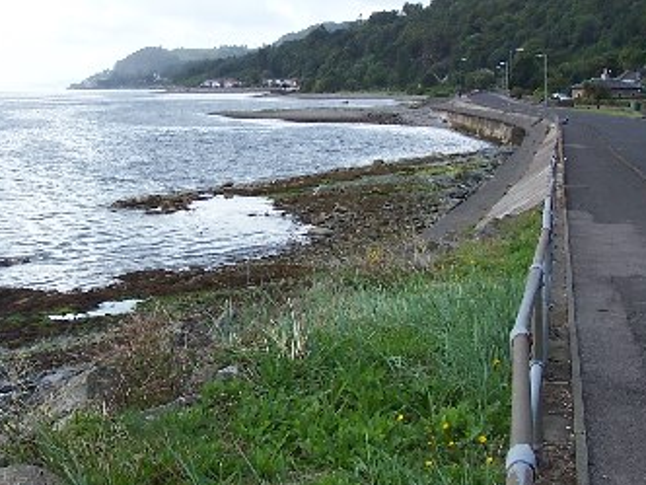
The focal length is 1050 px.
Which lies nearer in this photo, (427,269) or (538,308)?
(538,308)

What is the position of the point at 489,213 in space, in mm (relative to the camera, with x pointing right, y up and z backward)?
(4768, 847, -30513)

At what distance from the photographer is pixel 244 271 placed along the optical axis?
24.0m

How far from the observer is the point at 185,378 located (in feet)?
33.7

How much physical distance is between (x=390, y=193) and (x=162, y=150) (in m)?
38.3

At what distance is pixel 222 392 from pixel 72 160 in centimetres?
6151

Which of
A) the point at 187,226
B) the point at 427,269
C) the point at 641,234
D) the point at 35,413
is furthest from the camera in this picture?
the point at 187,226

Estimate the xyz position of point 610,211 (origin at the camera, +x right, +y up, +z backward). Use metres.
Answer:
(6.05, 0.67, -22.57)

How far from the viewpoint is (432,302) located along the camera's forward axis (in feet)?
35.5

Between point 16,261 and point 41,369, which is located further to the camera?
point 16,261

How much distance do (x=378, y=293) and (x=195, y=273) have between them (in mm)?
12211

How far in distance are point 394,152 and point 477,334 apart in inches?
2343

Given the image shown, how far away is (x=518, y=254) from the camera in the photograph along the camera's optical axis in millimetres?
16210

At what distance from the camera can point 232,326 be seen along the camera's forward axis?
12687 mm

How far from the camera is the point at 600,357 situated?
9960 millimetres

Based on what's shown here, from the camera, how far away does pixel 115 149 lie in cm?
7895

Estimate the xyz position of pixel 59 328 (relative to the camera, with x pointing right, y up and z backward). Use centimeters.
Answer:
(-511, -166, -2021)

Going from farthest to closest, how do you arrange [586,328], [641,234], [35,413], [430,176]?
1. [430,176]
2. [641,234]
3. [586,328]
4. [35,413]

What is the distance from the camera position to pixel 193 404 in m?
8.97

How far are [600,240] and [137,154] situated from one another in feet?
186

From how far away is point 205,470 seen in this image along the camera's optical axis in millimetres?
7192

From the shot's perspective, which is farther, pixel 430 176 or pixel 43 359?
pixel 430 176

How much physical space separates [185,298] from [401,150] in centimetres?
4931
